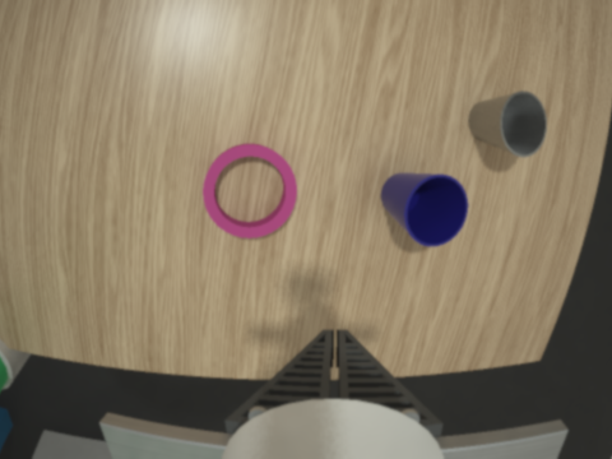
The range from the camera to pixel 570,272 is 56.2 centimetres.
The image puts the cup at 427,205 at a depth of 43.6 centimetres.
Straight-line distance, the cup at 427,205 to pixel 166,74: 33.5 centimetres.
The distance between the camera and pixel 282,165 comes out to 39.1 centimetres.
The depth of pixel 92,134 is 36.3 centimetres.
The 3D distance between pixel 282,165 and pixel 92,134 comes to 21.7 centimetres.
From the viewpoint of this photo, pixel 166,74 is 36.3 centimetres away.
